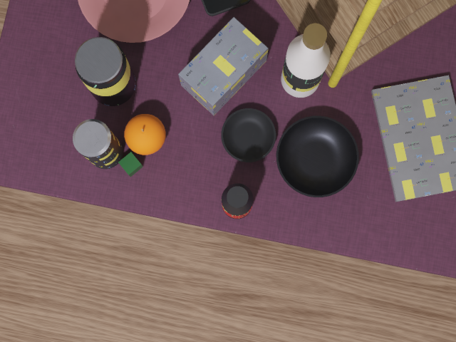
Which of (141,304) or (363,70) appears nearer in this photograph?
(363,70)

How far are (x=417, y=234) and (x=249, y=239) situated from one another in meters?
0.869

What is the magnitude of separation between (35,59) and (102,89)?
7.39 inches

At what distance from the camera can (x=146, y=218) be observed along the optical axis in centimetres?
208.9

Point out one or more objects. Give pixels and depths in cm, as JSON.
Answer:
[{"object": "bottle", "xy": [237, 201], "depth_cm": 114.5}, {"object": "bowl", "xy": [317, 156], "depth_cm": 125.9}]

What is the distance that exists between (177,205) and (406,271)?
3.243ft

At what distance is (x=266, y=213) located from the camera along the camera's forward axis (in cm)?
125.2

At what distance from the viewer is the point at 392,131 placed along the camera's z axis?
1256 mm

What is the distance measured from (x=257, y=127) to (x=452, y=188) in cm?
30.9

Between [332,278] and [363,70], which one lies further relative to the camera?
[332,278]

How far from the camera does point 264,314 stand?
205.6 cm

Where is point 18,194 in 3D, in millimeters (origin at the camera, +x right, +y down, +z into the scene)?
(-533, 59, 2099)

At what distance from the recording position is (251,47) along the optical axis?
121.0 cm

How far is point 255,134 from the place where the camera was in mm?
1264

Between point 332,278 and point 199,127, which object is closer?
point 199,127

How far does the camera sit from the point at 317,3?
3.687 feet

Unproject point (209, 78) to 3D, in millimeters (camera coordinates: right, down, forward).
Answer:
(-26, -134, 1204)

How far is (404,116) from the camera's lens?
1259 mm
